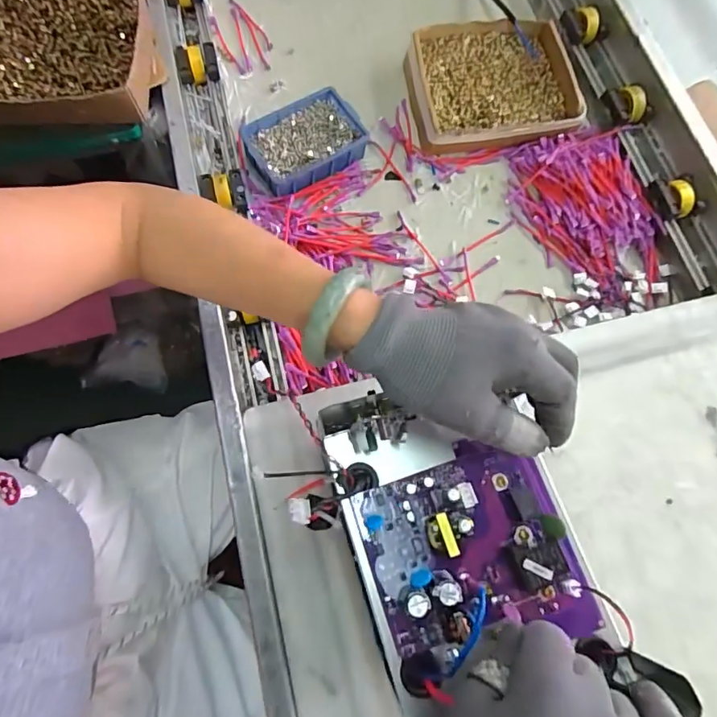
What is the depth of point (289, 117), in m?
0.661
